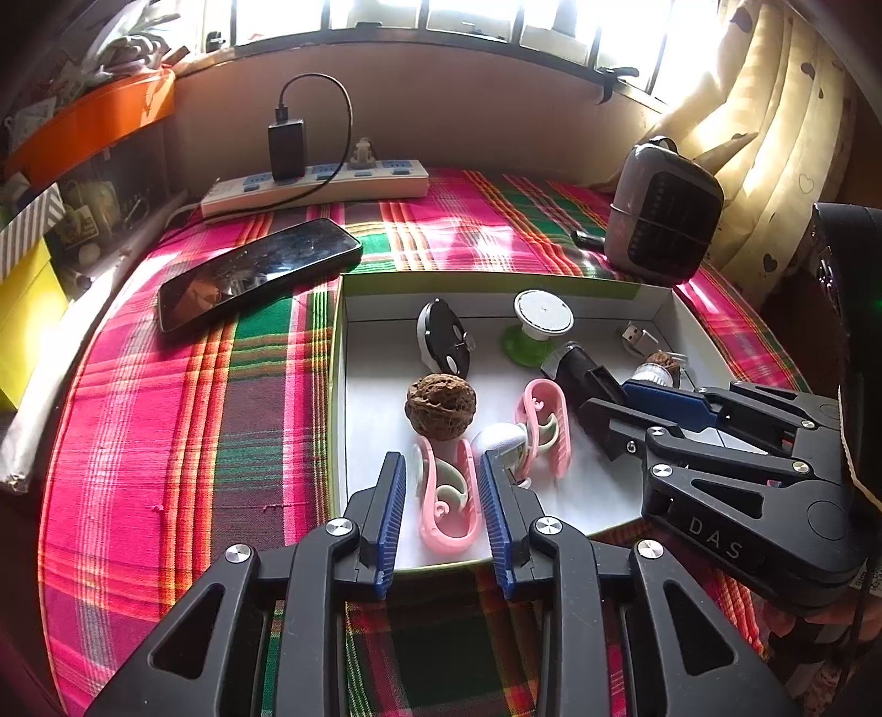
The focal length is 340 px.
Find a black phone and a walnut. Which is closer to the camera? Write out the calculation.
Black phone: pixel (313, 250), depth ≈ 23.1 cm
Walnut: pixel (442, 401), depth ≈ 13.9 cm
Comparison: 13.9 < 23.1
Answer: walnut
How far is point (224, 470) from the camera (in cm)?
13.3
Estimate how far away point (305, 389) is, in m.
0.168
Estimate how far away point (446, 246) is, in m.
0.266
